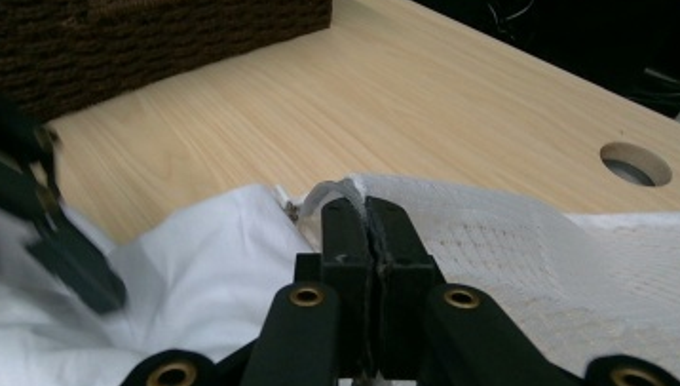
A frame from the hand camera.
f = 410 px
Q1. Depth to the spot at pixel (396, 137), please. No need to be exact.
A1. 323 millimetres

Q2. Estimate how far the spot at pixel (510, 77) lies from the spot at pixel (187, 99) in the physical scene. No need to be exact.
A2. 290 millimetres

Q3. Which object lies further away from the lens, the spot at pixel (510, 77) or the spot at pixel (521, 158)?
A3. the spot at pixel (510, 77)

Q4. Give the range difference of the spot at pixel (76, 229) relative to the spot at pixel (386, 221). No need to be exact.
A4. 52 millimetres

Q5. Give me the depth of the spot at pixel (187, 99). No need to be exact.
A5. 340 millimetres

Q6. What distance separates the spot at pixel (149, 194) from the camera? No need to be exact.
A6. 269 millimetres

